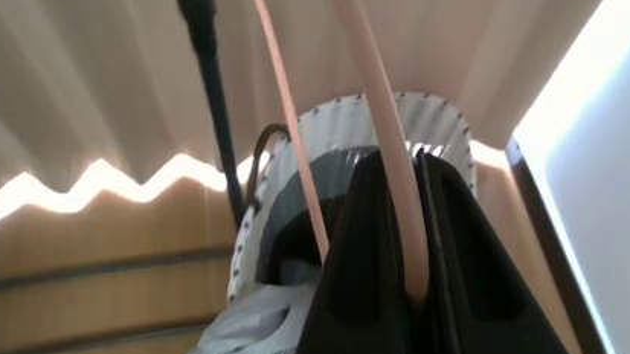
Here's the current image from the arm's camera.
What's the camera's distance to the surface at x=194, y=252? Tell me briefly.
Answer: From the viewpoint of this photo, the surface at x=194, y=252 is 1092 mm away.
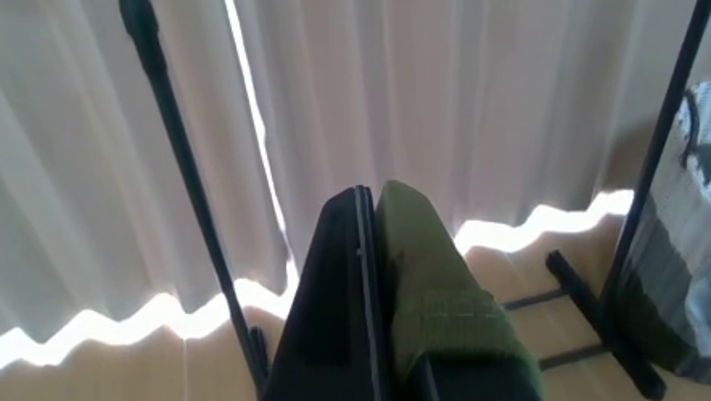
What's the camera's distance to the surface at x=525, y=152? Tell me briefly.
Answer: From the viewpoint of this photo, the surface at x=525, y=152 is 1186 mm away.
